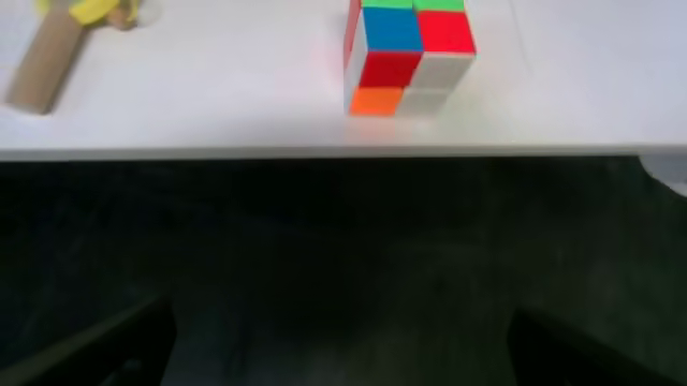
> Compute the lateral displacement of the colour cube at (406, 48) from the center of the fingertips.
right 2.5 centimetres
> What's the remaining forward stroke to the colour cube at (406, 48)?
8.8 centimetres
